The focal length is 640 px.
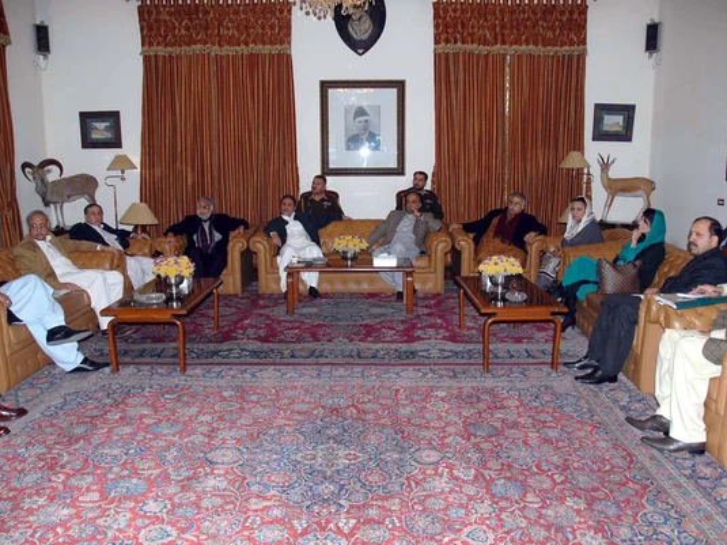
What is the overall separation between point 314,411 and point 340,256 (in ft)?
11.2

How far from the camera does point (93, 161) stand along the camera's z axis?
9.44m

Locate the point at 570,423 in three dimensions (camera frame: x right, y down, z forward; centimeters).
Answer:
(137, 100, 421)

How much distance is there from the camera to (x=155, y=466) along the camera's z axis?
3.70 meters

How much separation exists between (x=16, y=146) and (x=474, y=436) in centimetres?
752

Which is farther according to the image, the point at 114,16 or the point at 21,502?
the point at 114,16

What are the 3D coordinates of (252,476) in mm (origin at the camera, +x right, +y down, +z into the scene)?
(-625, 1143, 3584)

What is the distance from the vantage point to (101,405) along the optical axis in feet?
15.1

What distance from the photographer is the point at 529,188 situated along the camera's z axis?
30.4 ft

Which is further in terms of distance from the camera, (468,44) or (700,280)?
(468,44)

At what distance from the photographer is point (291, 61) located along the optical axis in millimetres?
9051

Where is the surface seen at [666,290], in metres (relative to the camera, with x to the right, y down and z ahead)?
(2.31, 0.13, 4.82)

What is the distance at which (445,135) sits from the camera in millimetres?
9121

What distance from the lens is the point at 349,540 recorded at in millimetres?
3002

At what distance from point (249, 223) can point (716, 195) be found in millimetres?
6100

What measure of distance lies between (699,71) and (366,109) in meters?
4.34

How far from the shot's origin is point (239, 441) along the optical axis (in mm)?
4011

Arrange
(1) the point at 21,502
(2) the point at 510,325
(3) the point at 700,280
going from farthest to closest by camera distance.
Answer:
(2) the point at 510,325
(3) the point at 700,280
(1) the point at 21,502

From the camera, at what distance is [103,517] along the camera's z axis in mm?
3206

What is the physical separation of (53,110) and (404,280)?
233 inches

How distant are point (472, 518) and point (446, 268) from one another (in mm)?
5717

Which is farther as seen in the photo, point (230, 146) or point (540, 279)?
point (230, 146)

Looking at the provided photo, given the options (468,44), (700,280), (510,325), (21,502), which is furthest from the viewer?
(468,44)
